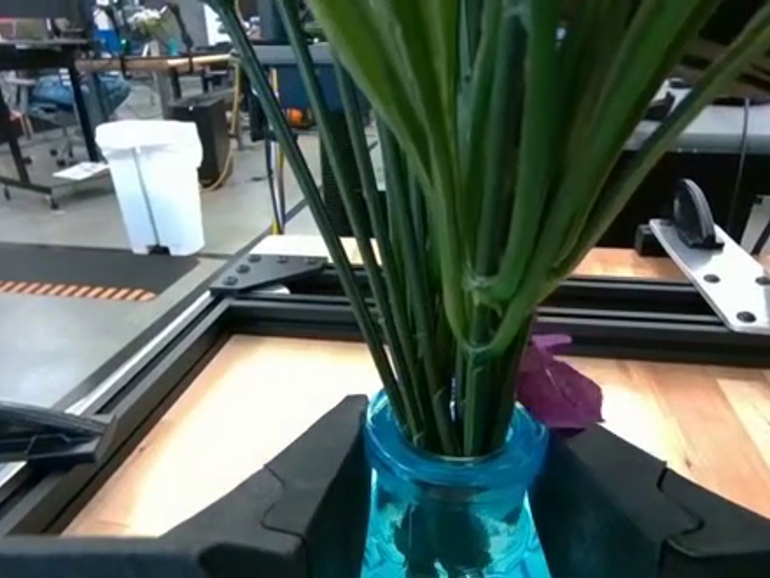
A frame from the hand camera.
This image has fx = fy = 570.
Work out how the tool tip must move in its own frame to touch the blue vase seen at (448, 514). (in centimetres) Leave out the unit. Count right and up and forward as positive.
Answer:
[-0.2, -0.2, -2.5]
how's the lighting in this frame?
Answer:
It's bright overall, with a washed-out glare on part of the wooden surface.
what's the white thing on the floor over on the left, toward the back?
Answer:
It's a white plastic bin.
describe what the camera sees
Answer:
A gripper's dark jaws are around a blue glass vase of green stems above a wooden surface with a black frame, with a cluttered workshop behind.
